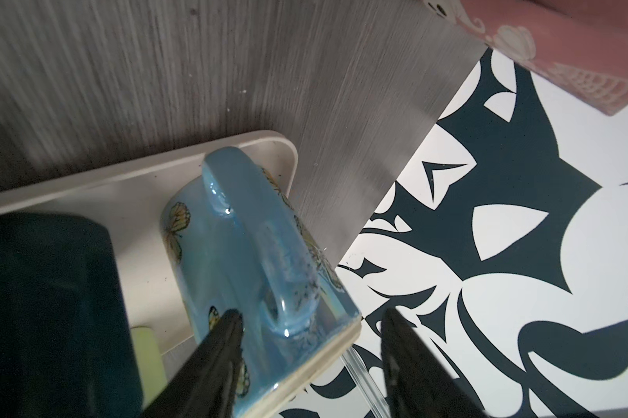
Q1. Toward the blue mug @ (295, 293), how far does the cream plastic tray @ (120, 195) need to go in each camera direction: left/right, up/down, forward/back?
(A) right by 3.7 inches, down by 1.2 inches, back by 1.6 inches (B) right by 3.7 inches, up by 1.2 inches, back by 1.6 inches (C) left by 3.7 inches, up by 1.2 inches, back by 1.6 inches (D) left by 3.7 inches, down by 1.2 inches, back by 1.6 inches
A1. (A) right by 3.7 inches, down by 1.2 inches, back by 1.6 inches

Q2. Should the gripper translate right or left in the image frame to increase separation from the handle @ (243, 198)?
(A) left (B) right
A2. (B) right

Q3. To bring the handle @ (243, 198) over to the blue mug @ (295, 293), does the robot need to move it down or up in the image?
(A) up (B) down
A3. (B) down

